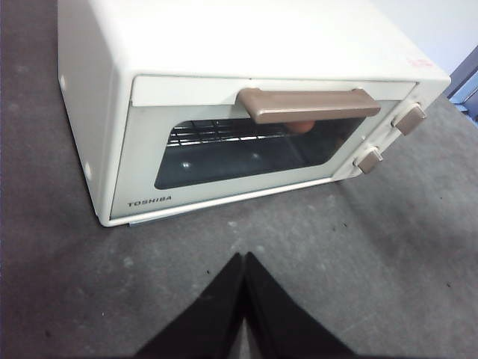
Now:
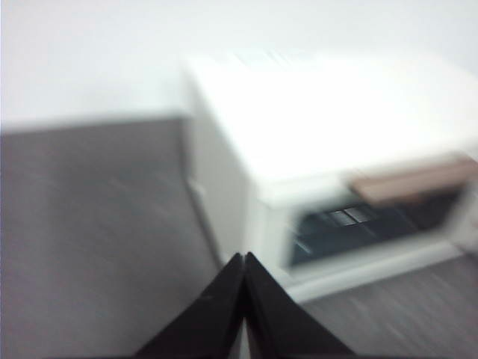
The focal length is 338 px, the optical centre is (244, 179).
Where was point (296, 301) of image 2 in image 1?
[171, 224]
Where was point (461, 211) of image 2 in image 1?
[346, 149]
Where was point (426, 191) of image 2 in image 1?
[316, 115]
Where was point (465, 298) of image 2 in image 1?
[334, 231]
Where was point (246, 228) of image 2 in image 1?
[105, 130]
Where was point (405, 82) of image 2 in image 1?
[320, 1]
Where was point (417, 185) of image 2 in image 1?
[309, 106]
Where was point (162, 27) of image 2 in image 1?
out of view
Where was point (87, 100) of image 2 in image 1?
out of view
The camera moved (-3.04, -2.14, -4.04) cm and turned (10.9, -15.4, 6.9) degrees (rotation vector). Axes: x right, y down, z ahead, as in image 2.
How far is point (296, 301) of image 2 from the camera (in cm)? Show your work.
In image 1: (171, 224)
Lens distortion: small
Without the rotation = (171, 224) rotated by (-10.9, 15.4, -6.9) degrees = (272, 294)
Shift in x = 272 - 296 = -24 px
Pixels from centre = 272 - 244 = 28 px
Depth = (focal length * move right - pixels from centre * move ahead) / shift = (338 * (-3.04) - 28 * (-4.04)) / (-24) = (-1027.52 - (-113.12)) / (-24) = -914.4 / (-24) = 38.1 cm
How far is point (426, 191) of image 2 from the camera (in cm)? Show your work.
In image 1: (316, 115)
Lens distortion: small
Without the rotation = (316, 115) rotated by (-10.9, 15.4, -6.9) degrees = (411, 163)
Shift in y = 163 - 191 = -28 px
Pixels from centre = 163 - 179 = -16 px
Depth = (focal length * move down - pixels from centre * move ahead) / shift = (338 * (-2.14) - (-16) * (-4.04)) / (-28) = (-723.32 - 64.64) / (-28) = -787.96 / (-28) = 28.1 cm
